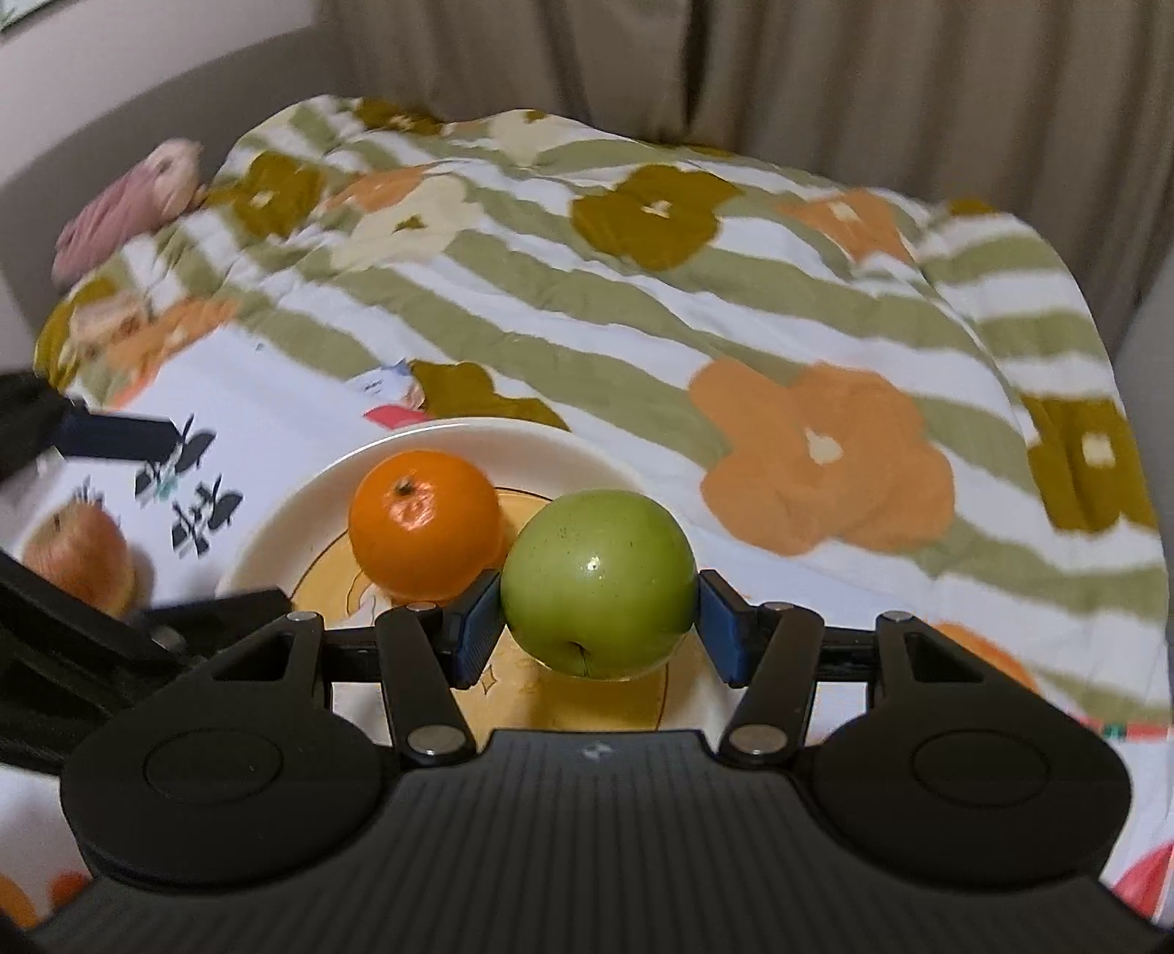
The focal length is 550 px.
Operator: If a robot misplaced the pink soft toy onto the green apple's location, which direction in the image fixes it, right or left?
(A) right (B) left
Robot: B
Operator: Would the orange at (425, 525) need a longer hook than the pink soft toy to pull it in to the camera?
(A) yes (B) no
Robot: B
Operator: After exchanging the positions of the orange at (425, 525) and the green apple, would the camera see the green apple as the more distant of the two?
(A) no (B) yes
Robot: B
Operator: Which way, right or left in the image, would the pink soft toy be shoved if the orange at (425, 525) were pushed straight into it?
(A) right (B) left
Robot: B
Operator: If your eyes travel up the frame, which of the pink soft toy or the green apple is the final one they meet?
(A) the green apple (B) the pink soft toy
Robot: B
